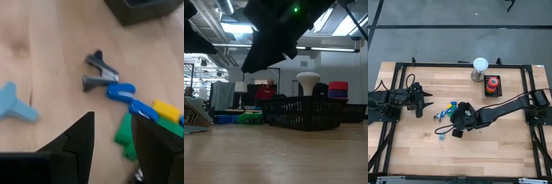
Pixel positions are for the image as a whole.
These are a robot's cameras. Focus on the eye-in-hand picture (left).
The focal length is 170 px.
Q1. Distance of the dark staple remover at x=103, y=80 from the gripper fingertips, in meters? Leave out the unit.
A1. 0.116

Q2. Do I correct left or right to get aligned with the blue stapler at x=121, y=92?
A2. right

Q3. Along the gripper's forward direction, how far do the fingertips have left to the blue stapler at x=121, y=92, in meters? Leave out the unit.
A3. 0.113

